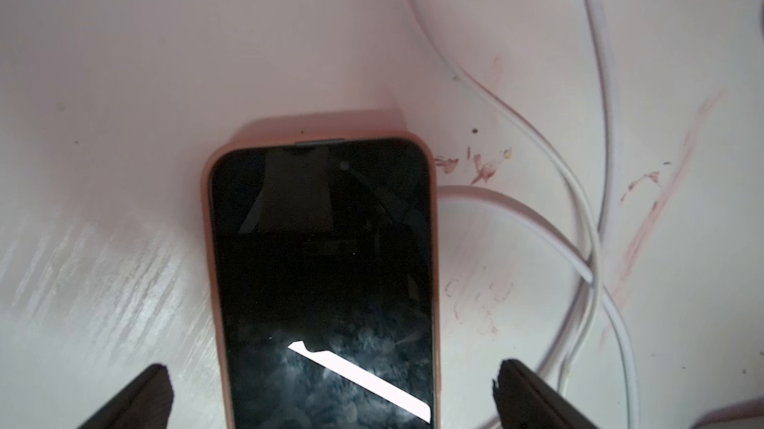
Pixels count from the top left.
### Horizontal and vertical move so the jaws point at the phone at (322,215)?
Left by 0.4 cm, up by 3.2 cm.

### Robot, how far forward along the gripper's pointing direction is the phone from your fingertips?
3.0 cm.

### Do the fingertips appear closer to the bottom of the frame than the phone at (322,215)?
Yes.

